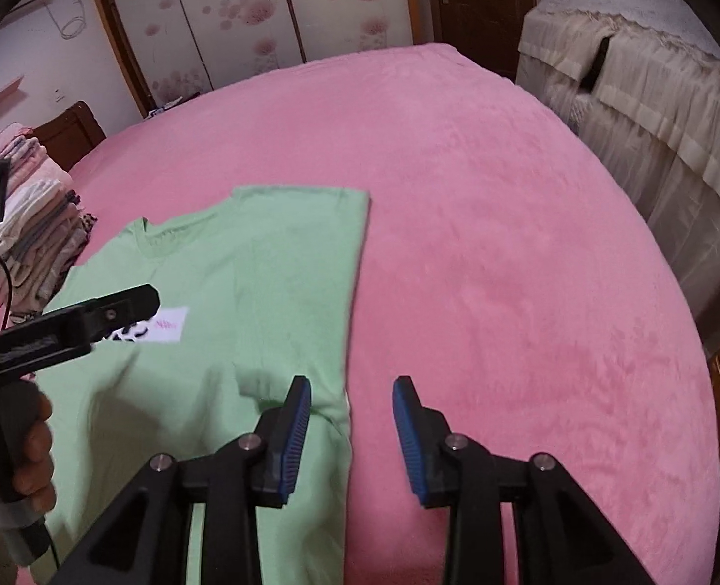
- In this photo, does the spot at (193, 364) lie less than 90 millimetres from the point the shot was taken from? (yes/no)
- no
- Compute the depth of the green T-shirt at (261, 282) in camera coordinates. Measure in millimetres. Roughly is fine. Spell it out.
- two hundred forty millimetres
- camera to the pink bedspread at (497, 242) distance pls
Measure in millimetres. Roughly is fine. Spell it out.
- two hundred twenty-five millimetres
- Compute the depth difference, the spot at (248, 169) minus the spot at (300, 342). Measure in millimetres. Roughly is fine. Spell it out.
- one hundred eighty-four millimetres
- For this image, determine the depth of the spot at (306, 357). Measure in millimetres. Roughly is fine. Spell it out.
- one hundred ninety-two millimetres
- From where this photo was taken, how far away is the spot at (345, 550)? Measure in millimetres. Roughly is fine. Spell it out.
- one hundred twenty millimetres
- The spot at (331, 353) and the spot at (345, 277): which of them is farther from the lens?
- the spot at (345, 277)
